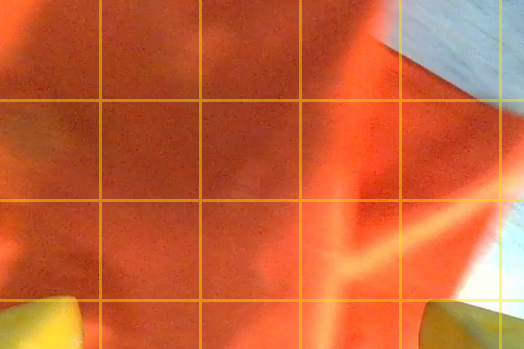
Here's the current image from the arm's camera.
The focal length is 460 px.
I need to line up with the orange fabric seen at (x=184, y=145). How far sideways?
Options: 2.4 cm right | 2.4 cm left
2.4 cm left
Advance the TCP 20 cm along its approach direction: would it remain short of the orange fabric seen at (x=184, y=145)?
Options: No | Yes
No
